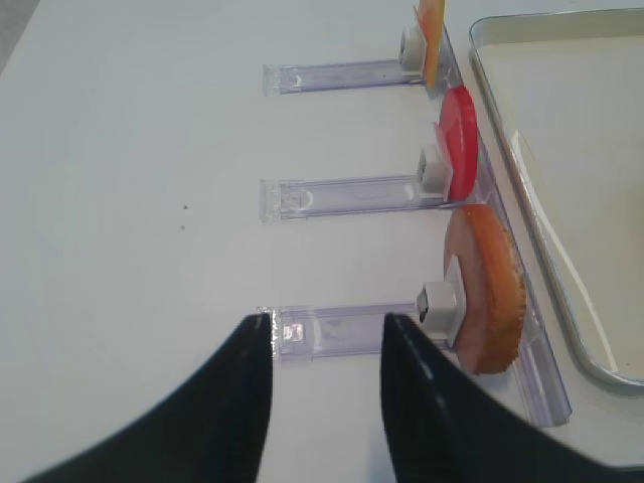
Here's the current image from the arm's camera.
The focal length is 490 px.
1. Next, the distance between the darker bun at [487, 287] and point [537, 171]. I need it in cm.
Somewhere around 19.1 centimeters.
2. Find which of the darker bun at [487, 287] and point [257, 229] lies farther from the camera.
Point [257, 229] is more distant.
3. Along the viewing direction, how far away is point [520, 305]? I need it in cm.
Looks like 24.0 centimeters.
